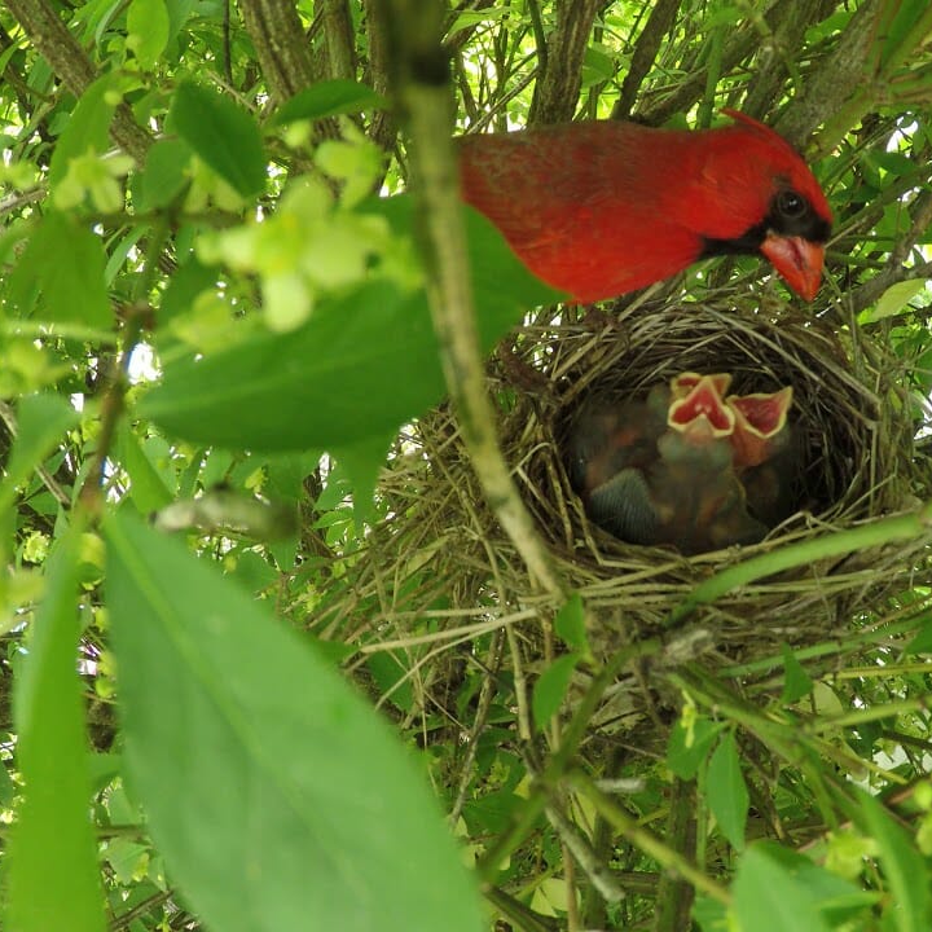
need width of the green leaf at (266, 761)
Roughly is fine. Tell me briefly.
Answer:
0.03m wide.
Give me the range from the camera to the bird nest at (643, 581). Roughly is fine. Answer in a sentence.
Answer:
It's 0.43m away.
